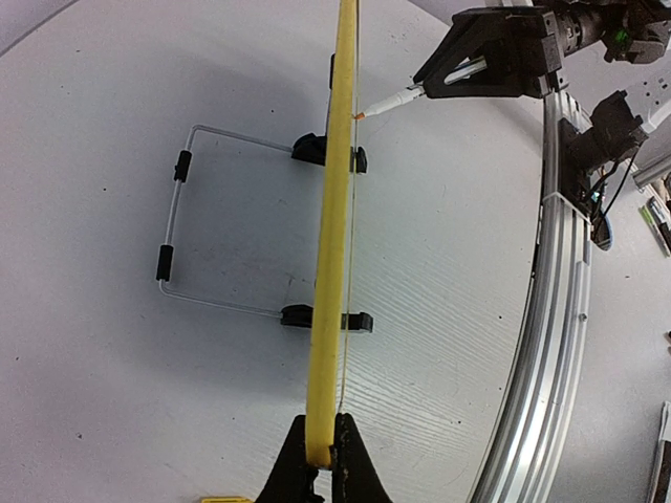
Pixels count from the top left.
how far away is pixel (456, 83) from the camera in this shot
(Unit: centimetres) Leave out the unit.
22.8
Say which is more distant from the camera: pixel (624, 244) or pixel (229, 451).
pixel (624, 244)
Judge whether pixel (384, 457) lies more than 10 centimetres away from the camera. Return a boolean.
true
